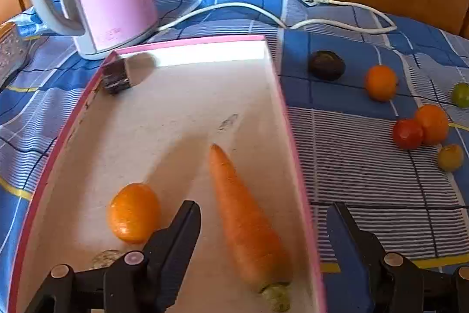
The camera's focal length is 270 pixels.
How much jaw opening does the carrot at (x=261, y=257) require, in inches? around 1.0 in
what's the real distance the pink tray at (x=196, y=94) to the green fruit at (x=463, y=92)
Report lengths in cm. around 32.2 cm
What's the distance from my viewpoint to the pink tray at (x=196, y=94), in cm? around 25.6 cm
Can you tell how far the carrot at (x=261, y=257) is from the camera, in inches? around 4.9 in
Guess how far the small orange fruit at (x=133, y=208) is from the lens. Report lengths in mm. around 140 mm
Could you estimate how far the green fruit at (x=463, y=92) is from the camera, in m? around 0.264 m
